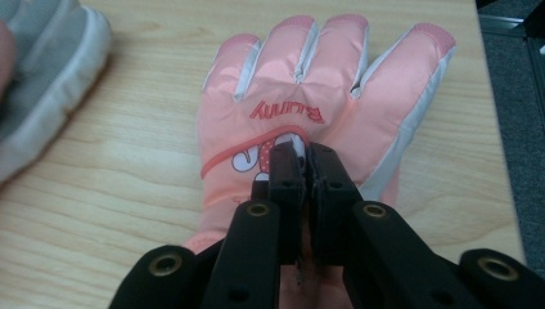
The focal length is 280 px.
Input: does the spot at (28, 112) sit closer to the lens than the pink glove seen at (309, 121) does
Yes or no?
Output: no
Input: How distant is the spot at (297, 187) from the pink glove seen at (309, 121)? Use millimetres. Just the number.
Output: 48
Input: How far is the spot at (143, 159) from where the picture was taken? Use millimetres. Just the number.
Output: 155
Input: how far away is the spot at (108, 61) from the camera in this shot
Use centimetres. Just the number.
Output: 18.5
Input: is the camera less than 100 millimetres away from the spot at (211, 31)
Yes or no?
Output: no
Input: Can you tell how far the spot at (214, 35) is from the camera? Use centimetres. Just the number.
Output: 19.4
